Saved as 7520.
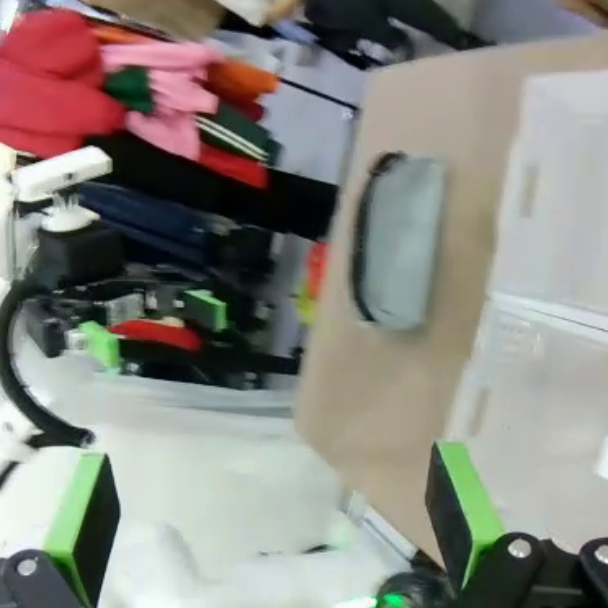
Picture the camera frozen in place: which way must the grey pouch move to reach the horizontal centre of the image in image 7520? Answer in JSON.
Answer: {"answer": "left"}
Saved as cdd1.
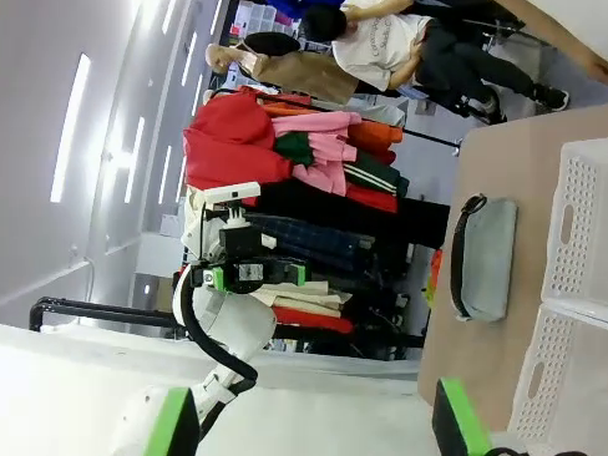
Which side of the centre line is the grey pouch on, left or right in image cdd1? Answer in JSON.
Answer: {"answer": "right"}
